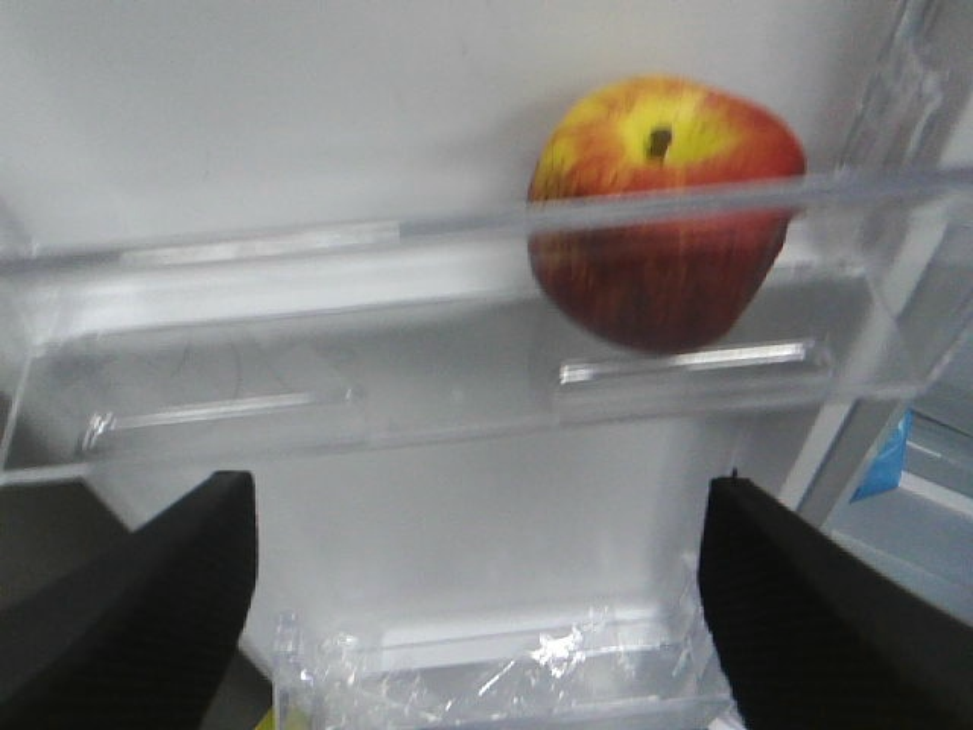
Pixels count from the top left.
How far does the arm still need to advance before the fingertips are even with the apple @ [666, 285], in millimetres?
96 millimetres
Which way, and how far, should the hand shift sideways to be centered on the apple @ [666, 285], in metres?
right: 0.051 metres
